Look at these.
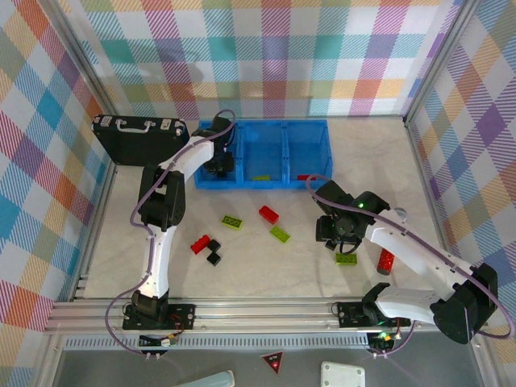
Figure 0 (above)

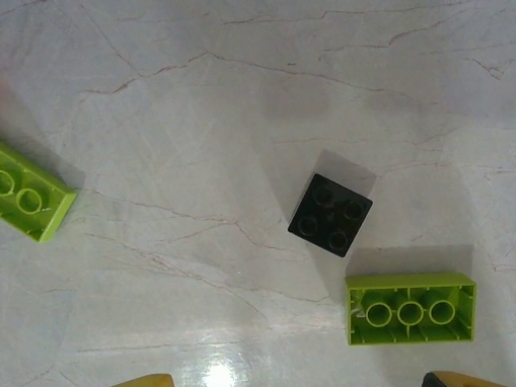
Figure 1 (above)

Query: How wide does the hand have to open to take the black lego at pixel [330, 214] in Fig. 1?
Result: roughly 3 cm
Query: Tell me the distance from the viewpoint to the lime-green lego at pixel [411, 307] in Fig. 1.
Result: About 21 cm.
